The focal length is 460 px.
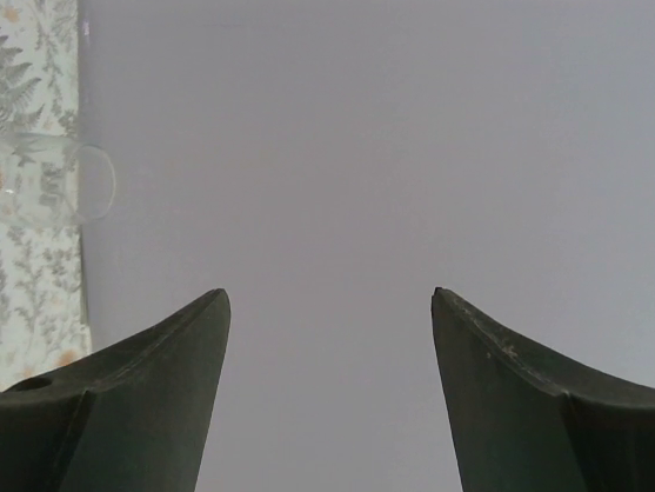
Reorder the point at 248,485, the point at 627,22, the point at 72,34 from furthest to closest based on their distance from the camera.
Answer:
1. the point at 248,485
2. the point at 72,34
3. the point at 627,22

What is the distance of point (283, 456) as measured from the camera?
0.658 meters

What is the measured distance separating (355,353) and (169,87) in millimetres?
441

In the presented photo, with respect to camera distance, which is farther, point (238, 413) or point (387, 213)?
point (238, 413)

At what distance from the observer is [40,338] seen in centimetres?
58.0

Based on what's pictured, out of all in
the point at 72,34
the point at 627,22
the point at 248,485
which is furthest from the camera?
the point at 248,485

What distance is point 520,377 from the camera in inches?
3.13

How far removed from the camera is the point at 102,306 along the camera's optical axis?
680 millimetres

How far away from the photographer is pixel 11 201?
52.4 cm

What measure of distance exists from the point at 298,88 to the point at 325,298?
0.279 metres

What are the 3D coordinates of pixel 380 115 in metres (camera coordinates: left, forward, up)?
(-0.068, 0.589, 0.167)

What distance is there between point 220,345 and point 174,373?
3.9cm

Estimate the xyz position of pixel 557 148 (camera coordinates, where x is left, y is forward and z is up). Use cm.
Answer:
(-28.2, 55.6, 11.9)

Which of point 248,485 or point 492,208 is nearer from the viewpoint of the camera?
point 492,208

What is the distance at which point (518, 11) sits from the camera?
0.546 m

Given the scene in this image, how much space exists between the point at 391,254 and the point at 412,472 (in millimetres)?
298

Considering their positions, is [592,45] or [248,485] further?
[248,485]

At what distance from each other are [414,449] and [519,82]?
49.1 centimetres

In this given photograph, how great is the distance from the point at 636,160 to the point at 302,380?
0.508 metres

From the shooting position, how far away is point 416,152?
0.586 metres

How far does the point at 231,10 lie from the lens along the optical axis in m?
0.605

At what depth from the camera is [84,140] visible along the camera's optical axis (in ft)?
2.108

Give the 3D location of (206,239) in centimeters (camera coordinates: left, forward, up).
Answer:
(16.8, 64.4, 0.9)
